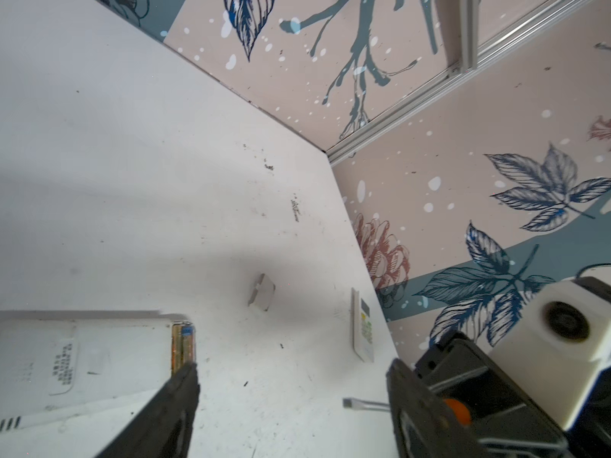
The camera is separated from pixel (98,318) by 18cm.
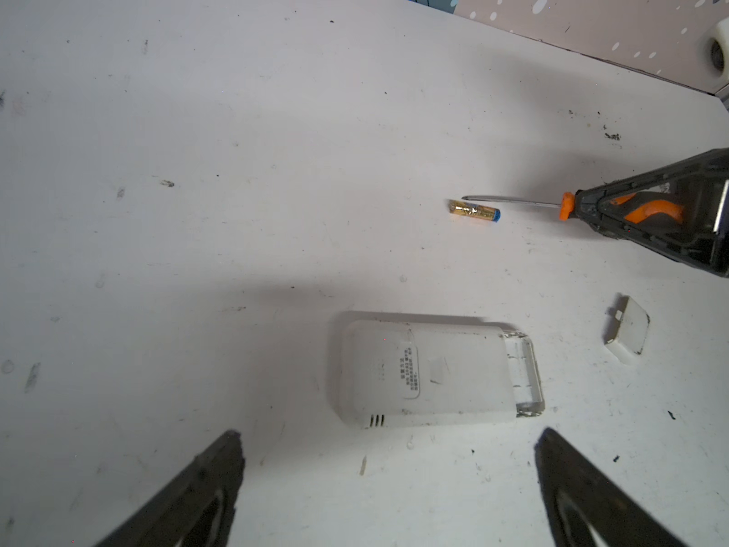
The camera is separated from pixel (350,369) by 17cm.
